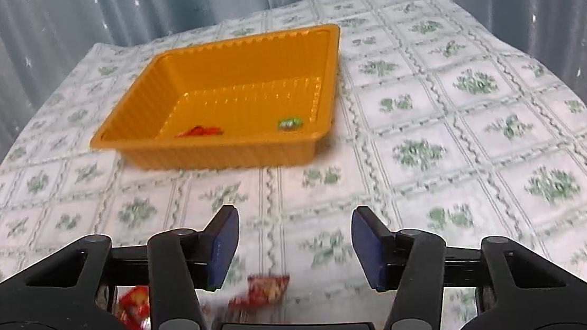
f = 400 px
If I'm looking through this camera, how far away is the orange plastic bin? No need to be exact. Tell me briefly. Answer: Roughly 20 in.
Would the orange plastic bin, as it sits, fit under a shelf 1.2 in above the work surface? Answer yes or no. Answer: no
